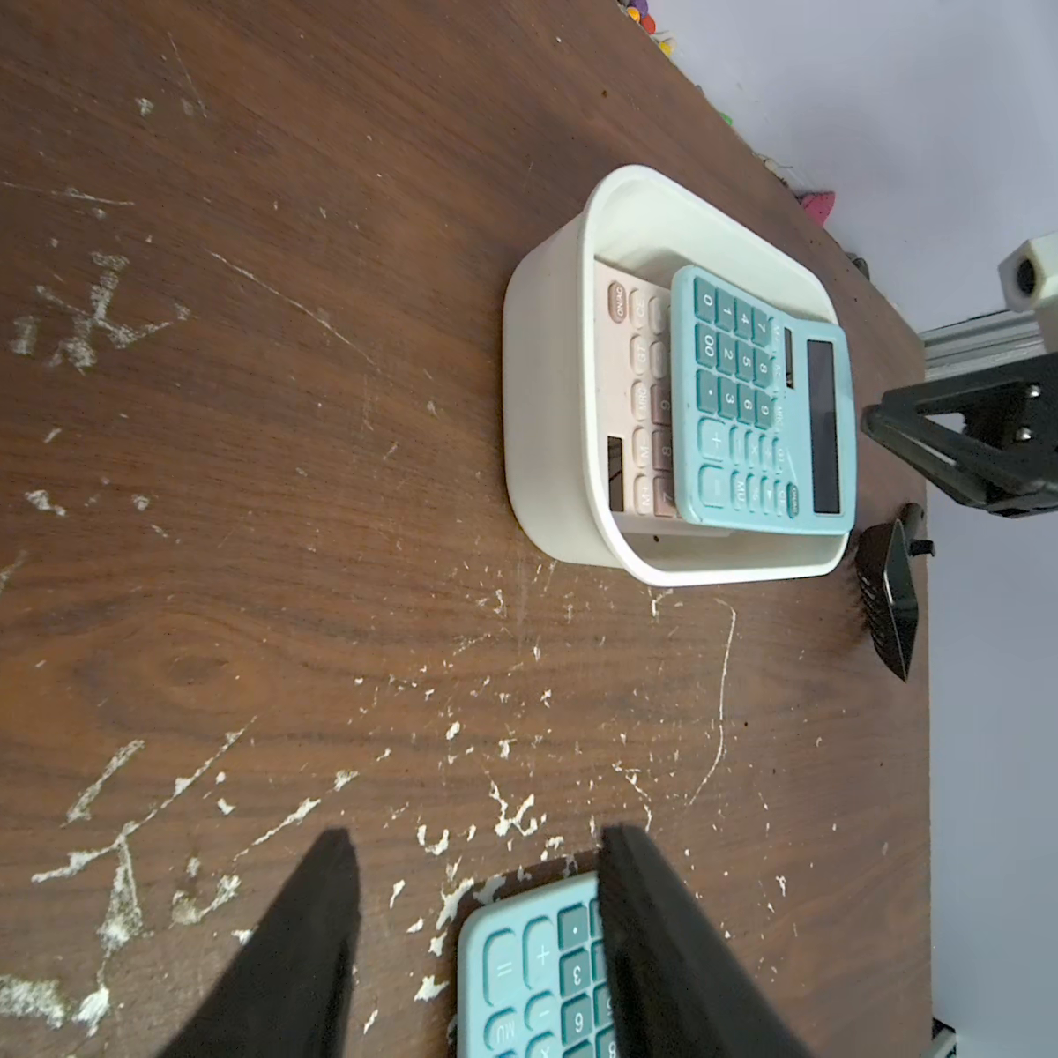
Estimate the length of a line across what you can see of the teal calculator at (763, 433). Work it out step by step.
True size: about 11.5 cm
Edges: (759, 300), (767, 532)
Apparent size = sqrt((767 - 759)^2 + (532 - 300)^2) = 232 px
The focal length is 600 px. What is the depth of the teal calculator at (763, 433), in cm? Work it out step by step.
Depth = focal length * true size / apparent size = 600 * 11.5 / 232 = 29.7 cm
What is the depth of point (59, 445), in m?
0.172
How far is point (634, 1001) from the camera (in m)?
0.071
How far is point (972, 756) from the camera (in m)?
0.633
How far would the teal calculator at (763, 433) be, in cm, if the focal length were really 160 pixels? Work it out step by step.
Depth = focal length * true size / apparent size = 160 * 11.5 / 232 = 7.9 cm
